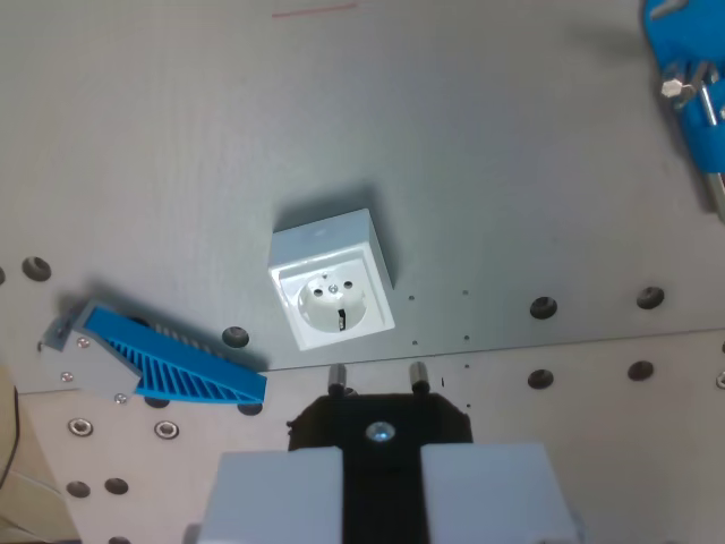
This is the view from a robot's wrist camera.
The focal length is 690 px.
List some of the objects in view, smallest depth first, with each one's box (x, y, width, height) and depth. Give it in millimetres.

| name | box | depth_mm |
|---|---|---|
| white power socket | [268, 210, 126, 140] | 401 |
| blue plastic tool | [84, 307, 182, 98] | 443 |

